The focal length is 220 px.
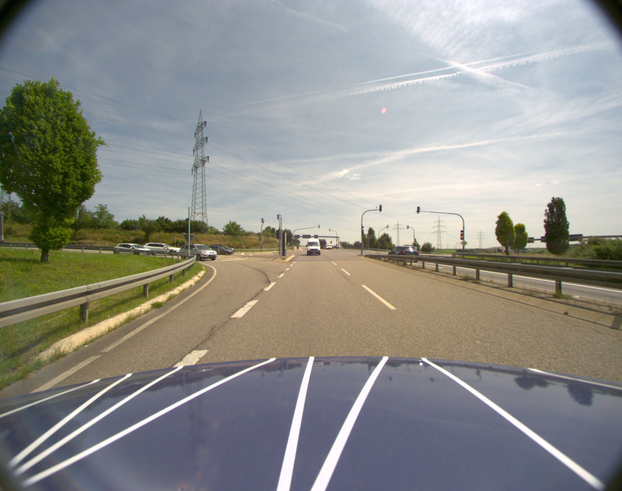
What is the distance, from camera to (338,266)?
16.6 metres

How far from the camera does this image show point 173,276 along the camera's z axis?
772 cm

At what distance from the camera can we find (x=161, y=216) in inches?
2232

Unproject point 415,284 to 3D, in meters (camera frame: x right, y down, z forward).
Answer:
(4.14, 1.47, 8.78)

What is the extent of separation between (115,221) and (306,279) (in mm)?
64328

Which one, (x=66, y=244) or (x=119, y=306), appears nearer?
(x=119, y=306)

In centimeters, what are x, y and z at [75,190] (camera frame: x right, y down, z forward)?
(-1014, -244, 934)

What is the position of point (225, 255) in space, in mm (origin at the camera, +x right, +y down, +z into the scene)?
(-12338, 1030, 31196)

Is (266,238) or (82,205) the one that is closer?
(82,205)

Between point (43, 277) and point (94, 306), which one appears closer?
point (94, 306)

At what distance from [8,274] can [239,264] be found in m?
12.3

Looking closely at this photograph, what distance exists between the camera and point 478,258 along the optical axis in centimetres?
2713

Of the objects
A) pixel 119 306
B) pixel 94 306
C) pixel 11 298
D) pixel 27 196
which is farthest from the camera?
pixel 27 196

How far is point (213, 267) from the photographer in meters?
16.3

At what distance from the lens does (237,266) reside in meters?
17.3

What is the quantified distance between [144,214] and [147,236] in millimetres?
5128

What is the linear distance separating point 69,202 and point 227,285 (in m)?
7.61

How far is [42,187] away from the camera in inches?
334

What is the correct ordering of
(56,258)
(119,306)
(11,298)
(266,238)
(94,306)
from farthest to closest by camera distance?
(266,238) > (56,258) > (11,298) > (119,306) > (94,306)

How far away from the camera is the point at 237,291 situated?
8.10 m

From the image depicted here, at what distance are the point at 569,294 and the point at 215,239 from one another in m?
61.6

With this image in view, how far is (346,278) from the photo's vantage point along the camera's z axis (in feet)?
34.6

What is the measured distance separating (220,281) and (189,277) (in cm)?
132
